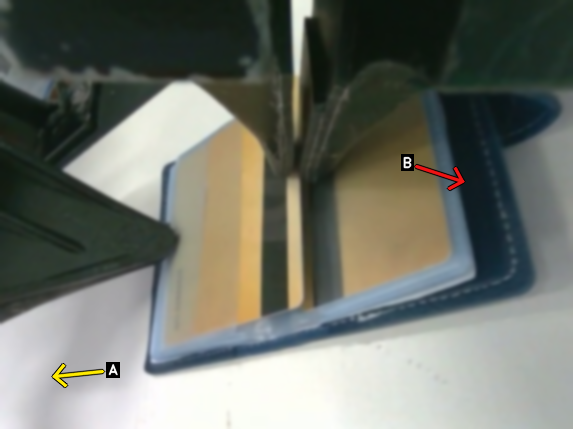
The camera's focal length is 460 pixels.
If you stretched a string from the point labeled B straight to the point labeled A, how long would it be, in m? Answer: around 0.241 meters
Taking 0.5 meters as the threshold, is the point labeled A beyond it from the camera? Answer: no
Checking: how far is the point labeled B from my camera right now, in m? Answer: around 0.119 meters
